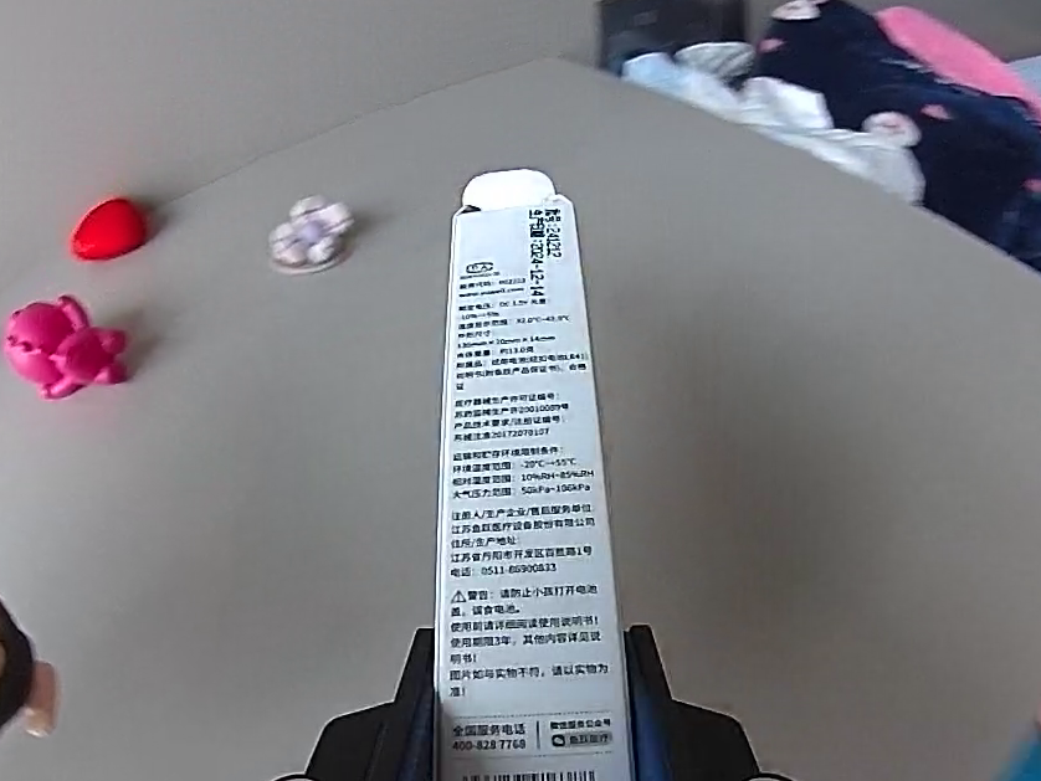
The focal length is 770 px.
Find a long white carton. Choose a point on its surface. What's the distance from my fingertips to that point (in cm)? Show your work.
Where the fingertips would meet: at (539, 675), depth ≈ 12.9 cm
Long white carton: at (517, 549), depth ≈ 11.3 cm
Ahead = object depth − fingertip depth = 11.3 − 12.9 = -1.6 cm
Right of the fingertips ≈ -0.3 cm
Down from the fingertips ≈ -2.4 cm
Straight-line distance = √(ahead² + right² + down²) = √((-1.6)² + (-0.3)² + (-2.4)²) = 2.9 cm
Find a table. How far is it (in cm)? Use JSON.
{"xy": [781, 499], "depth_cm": 23.3}
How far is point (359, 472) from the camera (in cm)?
25.5
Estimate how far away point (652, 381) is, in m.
0.27
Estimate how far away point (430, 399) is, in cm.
27.6
